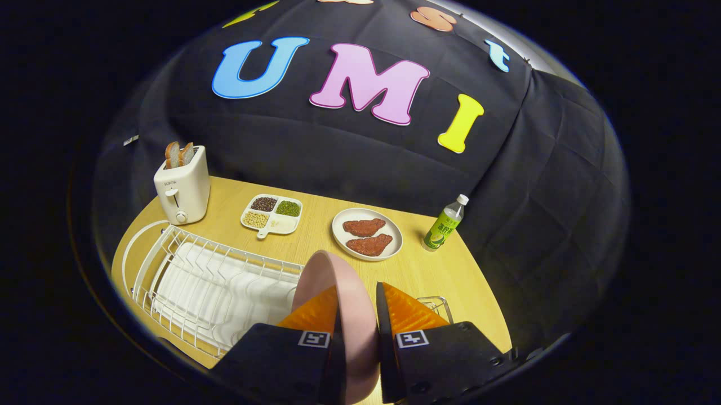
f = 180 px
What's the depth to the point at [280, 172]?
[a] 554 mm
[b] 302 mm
[a] 554 mm
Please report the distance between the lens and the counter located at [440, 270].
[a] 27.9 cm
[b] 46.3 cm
[b] 46.3 cm
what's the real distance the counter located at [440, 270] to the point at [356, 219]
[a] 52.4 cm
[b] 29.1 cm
[b] 29.1 cm
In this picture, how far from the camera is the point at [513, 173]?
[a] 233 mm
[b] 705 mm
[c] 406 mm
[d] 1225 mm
[b] 705 mm
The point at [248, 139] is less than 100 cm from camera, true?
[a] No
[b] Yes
[b] Yes
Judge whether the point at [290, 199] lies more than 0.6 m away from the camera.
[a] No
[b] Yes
[a] No
